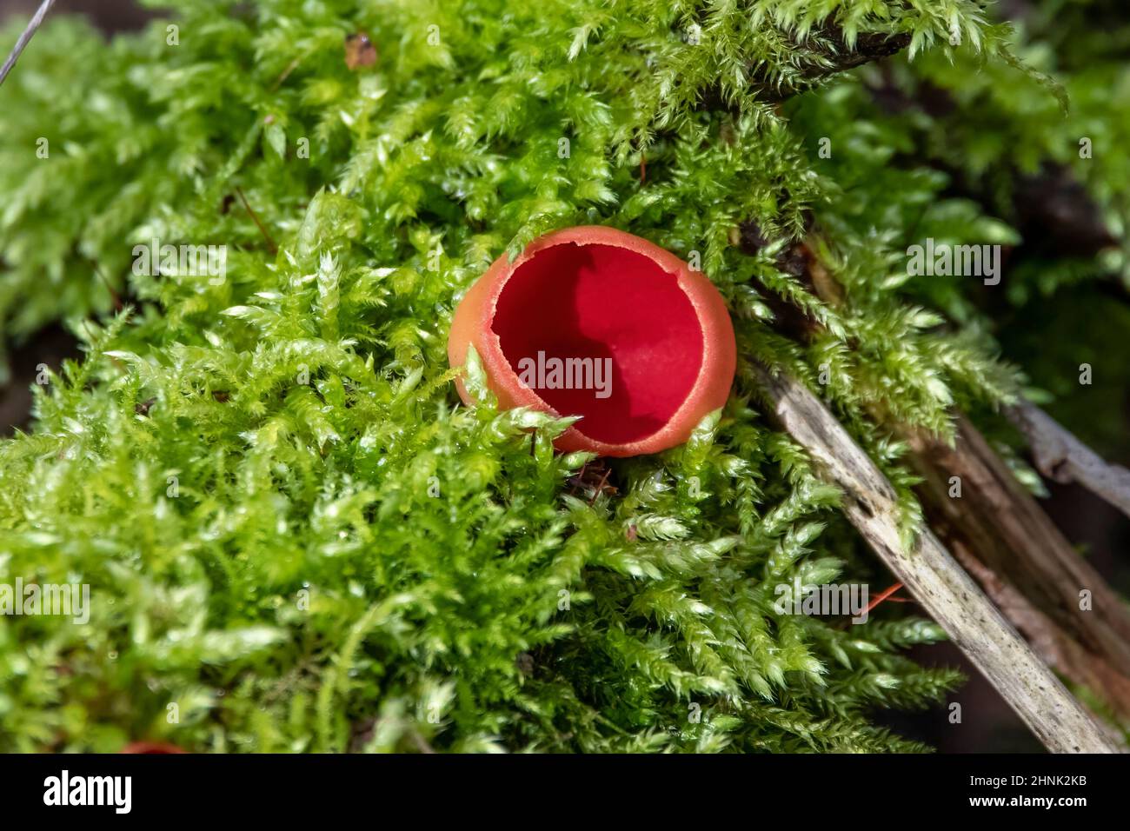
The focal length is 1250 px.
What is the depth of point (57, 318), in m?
0.205
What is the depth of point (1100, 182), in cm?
19.8
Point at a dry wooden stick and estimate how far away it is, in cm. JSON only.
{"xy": [934, 578], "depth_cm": 14.8}
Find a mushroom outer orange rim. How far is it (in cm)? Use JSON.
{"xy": [522, 395], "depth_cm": 14.1}
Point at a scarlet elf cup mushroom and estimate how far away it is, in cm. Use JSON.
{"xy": [601, 339], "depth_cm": 16.4}
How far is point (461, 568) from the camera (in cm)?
13.4
